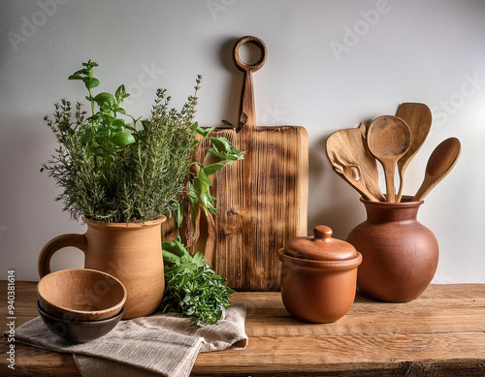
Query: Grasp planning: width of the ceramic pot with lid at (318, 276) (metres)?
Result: Probably around 0.138 m.
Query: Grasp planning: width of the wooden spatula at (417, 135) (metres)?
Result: Probably around 0.061 m.
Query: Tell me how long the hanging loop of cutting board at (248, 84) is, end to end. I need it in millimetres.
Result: It comes to about 155 mm.
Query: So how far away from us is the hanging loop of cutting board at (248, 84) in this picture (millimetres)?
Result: Looks like 1041 mm.
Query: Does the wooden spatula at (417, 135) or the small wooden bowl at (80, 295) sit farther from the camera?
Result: Probably the wooden spatula.
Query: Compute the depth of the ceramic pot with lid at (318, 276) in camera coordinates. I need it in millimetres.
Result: Estimated at 888 mm.
